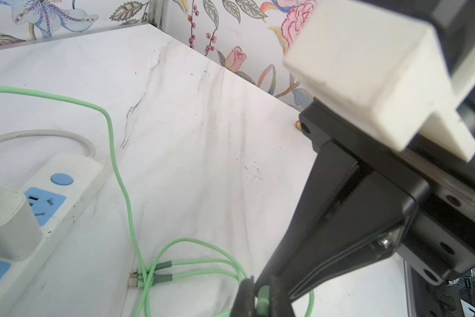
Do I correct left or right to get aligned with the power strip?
Left.
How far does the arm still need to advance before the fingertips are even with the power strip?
8.1 centimetres.
